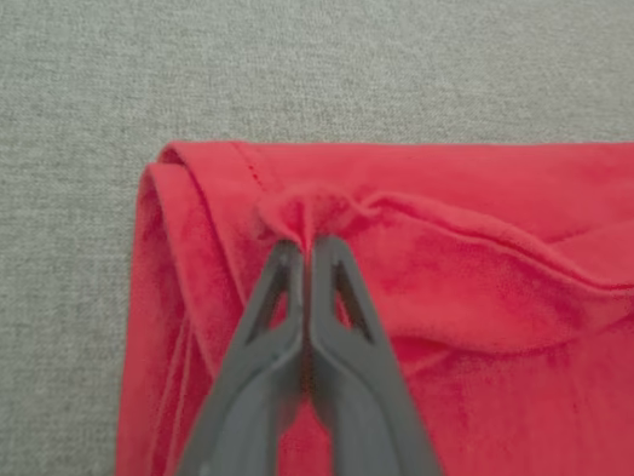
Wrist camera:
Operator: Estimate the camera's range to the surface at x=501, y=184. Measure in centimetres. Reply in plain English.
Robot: The camera sees the surface at x=501, y=184 at a depth of 15.5 cm.
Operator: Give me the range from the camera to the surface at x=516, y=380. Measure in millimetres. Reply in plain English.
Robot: From where the picture was taken, the surface at x=516, y=380 is about 139 mm away.
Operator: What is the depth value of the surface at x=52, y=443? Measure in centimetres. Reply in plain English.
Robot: The distance between the lens and the surface at x=52, y=443 is 11.3 cm.
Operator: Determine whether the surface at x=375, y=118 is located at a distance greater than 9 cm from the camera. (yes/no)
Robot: Yes.
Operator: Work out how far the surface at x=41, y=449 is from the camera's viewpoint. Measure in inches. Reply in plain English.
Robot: Looking through the camera, the surface at x=41, y=449 is about 4.4 in away.
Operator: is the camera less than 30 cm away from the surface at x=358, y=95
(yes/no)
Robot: Yes.
